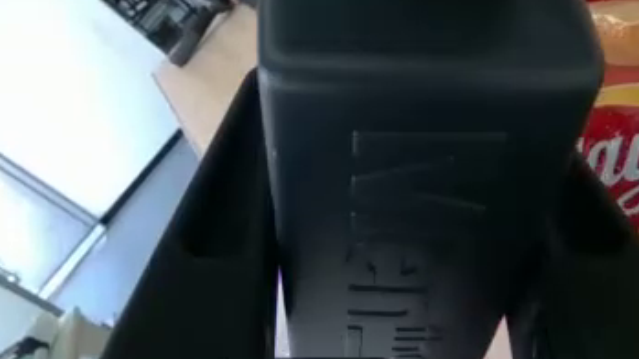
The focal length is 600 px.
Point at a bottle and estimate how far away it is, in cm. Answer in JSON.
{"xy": [433, 54], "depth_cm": 5.9}
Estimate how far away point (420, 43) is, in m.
0.060
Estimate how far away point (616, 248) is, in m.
0.081
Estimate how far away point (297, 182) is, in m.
0.069
